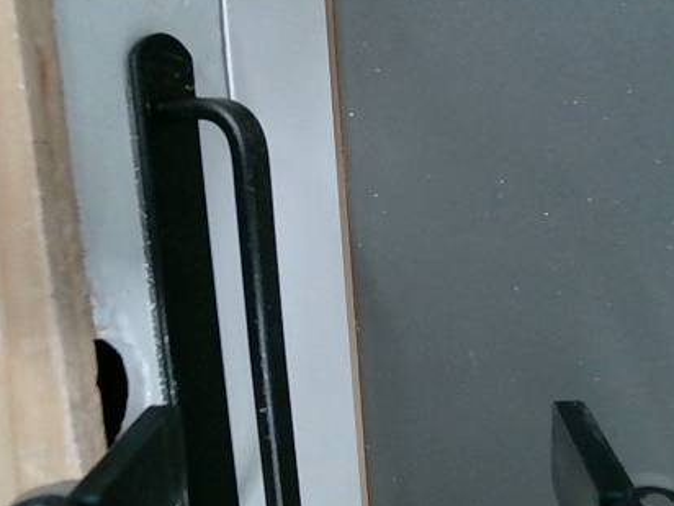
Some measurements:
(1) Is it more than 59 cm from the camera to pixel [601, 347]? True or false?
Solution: false
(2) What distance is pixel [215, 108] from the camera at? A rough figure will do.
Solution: 20 cm
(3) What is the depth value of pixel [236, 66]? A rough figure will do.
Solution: 25 cm
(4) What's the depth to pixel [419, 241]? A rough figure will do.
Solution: 35 cm
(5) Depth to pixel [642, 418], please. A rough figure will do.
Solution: 33 cm
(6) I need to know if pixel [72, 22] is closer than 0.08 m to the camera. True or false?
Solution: false
